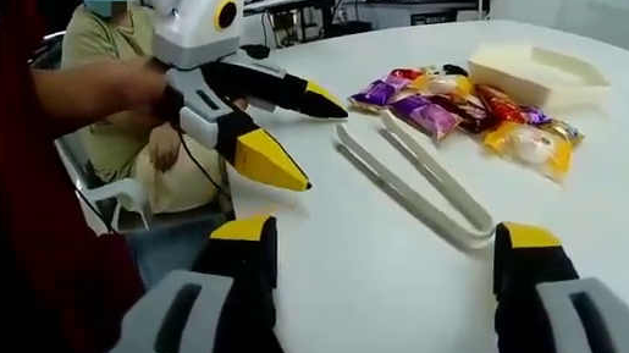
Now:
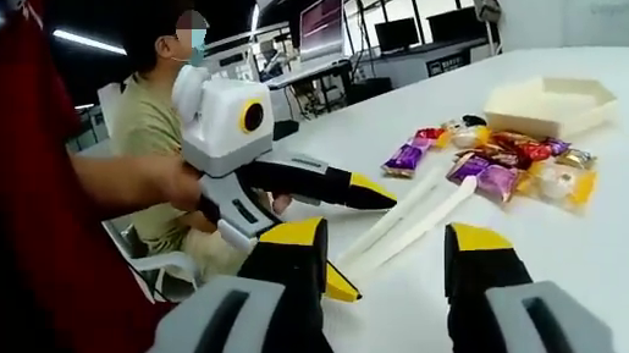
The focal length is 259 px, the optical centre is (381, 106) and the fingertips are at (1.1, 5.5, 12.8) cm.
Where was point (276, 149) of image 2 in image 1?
[240, 55]
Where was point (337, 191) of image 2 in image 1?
[293, 97]
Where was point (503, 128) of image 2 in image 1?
[486, 83]
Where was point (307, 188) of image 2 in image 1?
[263, 92]
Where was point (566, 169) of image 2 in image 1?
[545, 133]
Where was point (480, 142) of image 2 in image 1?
[460, 91]
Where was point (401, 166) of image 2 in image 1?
[369, 101]
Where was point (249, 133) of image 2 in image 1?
[220, 31]
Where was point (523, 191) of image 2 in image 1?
[496, 148]
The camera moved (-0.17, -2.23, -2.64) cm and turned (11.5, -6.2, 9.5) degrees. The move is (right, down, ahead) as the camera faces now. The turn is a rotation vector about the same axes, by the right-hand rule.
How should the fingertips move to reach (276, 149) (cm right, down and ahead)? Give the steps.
Match in image 1: (240, 55)
Lens distortion: too large to triangulate
Depth by eye ≈ 23.0 cm
Right of the camera ≈ -10.0 cm
Down from the camera ≈ 4.1 cm
Offset = (right, down, depth) - fingertips = (-10.0, 4.1, 23.0) - (1.1, 5.5, 12.8) = (-11.1, -1.4, 10.2) cm
Between the fingers? no
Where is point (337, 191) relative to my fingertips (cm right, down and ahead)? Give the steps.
Match in image 1: (293, 97)
Lens distortion: too large to triangulate
Depth by eye ≈ 21.8 cm
Right of the camera ≈ -3.9 cm
Down from the camera ≈ 7.5 cm
Offset = (right, down, depth) - fingertips = (-3.9, 7.5, 21.8) - (1.1, 5.5, 12.8) = (-5.0, 2.0, 9.0) cm
Between the fingers? no
